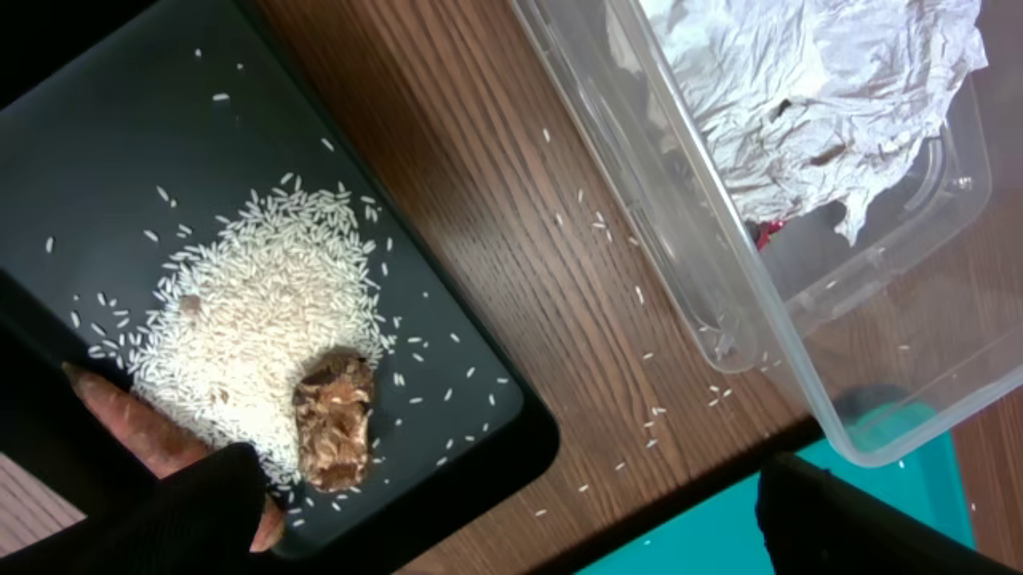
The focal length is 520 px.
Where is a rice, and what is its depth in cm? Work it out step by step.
Location: (282, 305)
Opposite edges: (192, 430), (349, 208)
Span in the image = √((349 − 192)² + (430 − 208)²) = 272 px
Actual span ≈ 13.6 cm
Depth = focal length × actual span ÷ span in the image = 520 × 13.6 ÷ 272 = 26.0 cm
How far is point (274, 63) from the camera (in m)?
0.217
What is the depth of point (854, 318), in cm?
31.4
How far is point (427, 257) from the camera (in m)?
0.253
